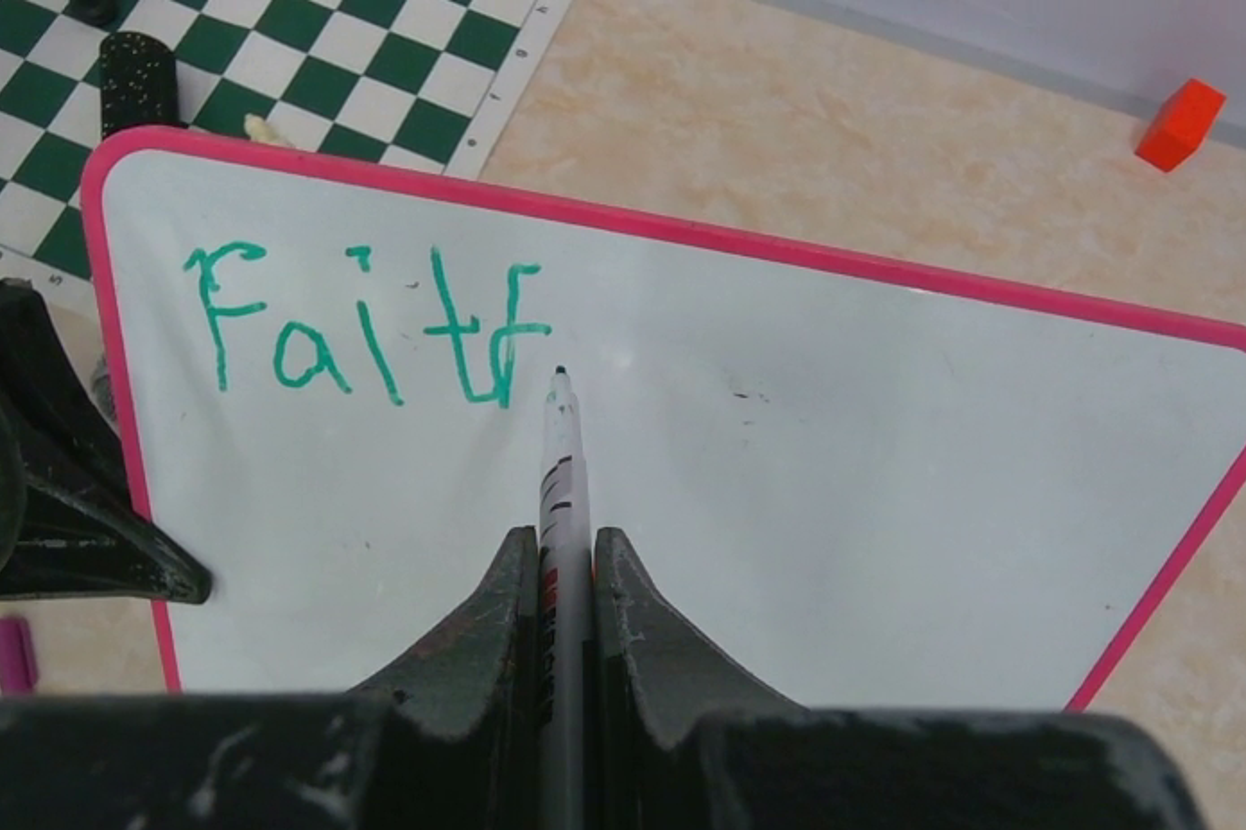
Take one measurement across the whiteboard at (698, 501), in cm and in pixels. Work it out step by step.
Physical span ≈ 34.9 cm
Endpoints: (117, 398), (1168, 586)
Span in pixels = √((1168 − 117)² + (586 − 398)²) = 1068 px
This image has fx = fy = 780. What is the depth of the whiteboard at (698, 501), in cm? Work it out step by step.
Depth = focal length × physical span / span in pixels = 780 × 34.9 / 1068 = 25.5 cm
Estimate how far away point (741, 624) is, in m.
0.276
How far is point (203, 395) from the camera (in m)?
0.249
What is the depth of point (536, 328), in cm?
22.7
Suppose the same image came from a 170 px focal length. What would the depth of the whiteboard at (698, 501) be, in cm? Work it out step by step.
Depth = focal length × physical span / span in pixels = 170 × 34.9 / 1068 = 5.6 cm
